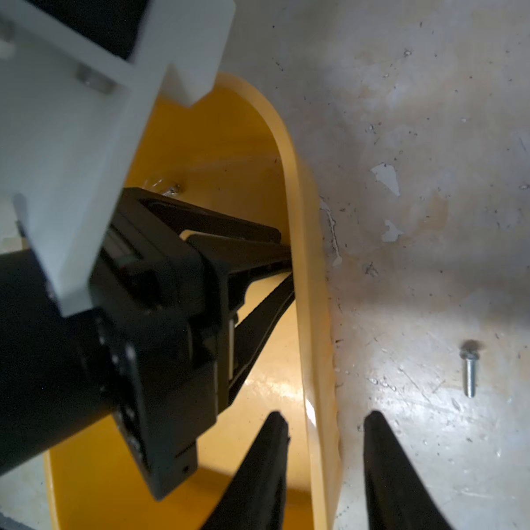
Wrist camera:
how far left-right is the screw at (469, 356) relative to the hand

Right 8.2 centimetres

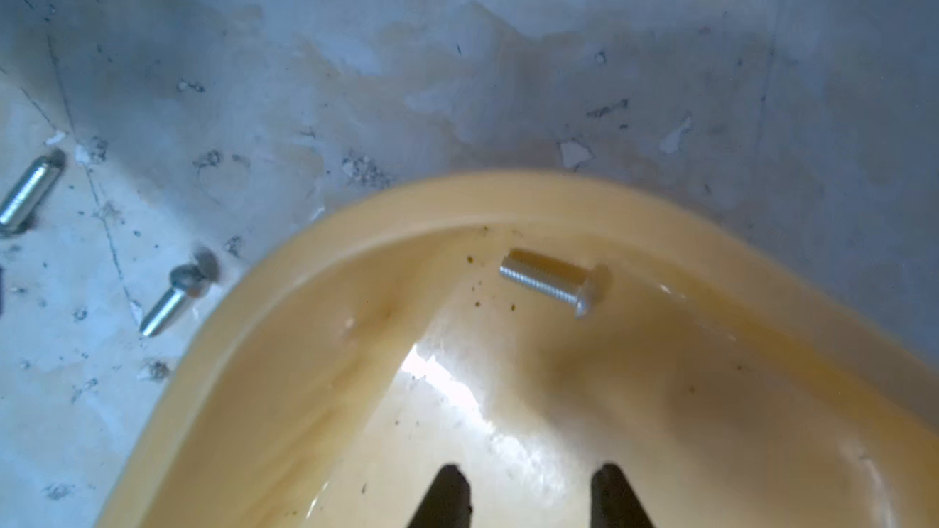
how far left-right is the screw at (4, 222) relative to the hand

Left 13.7 centimetres

